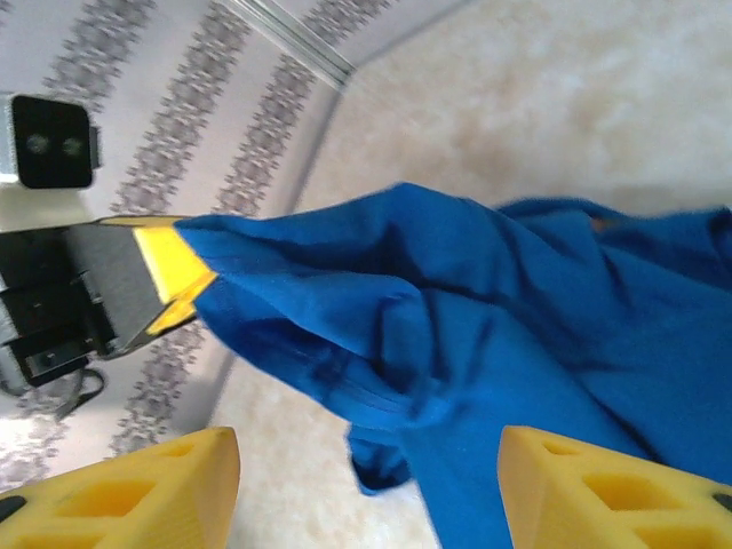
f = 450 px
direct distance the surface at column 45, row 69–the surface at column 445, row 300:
0.672 m
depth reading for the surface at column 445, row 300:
0.220 m
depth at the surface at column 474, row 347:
0.208 m
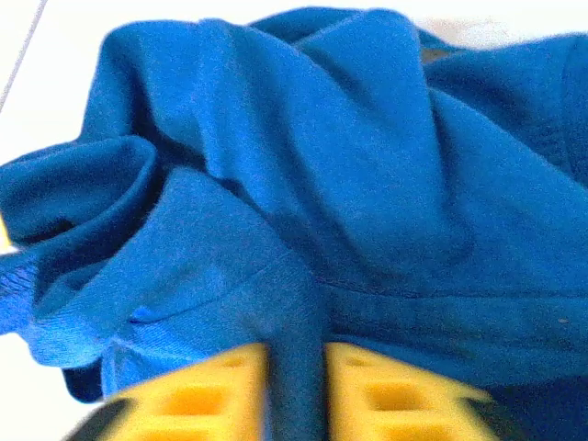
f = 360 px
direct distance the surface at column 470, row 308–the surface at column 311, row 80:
0.081 m
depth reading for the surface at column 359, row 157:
0.110 m
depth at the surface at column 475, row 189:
0.108 m
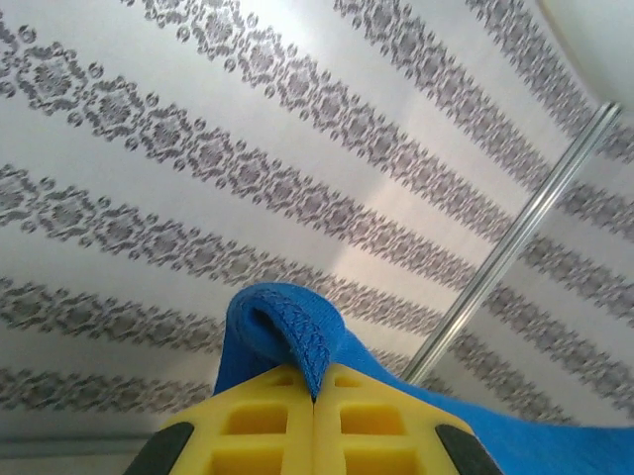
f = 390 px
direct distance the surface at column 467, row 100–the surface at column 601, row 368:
0.544 m
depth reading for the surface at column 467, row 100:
0.652 m
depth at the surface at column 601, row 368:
0.703 m
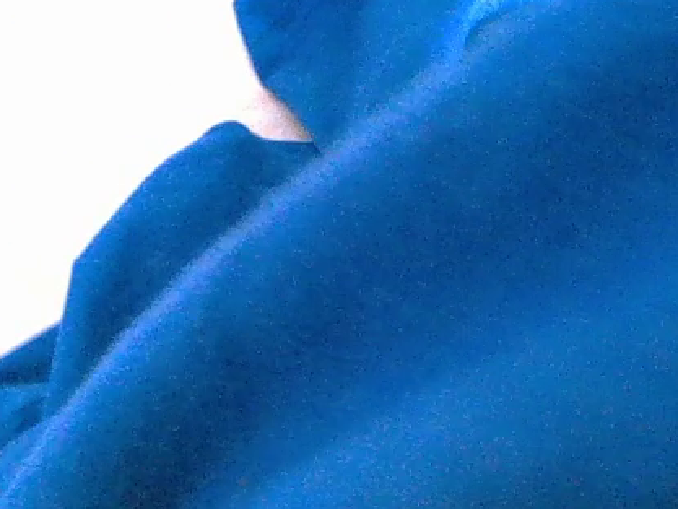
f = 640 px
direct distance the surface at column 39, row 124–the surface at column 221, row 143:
0.088 m
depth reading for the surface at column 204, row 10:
0.277 m
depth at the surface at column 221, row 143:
0.220 m
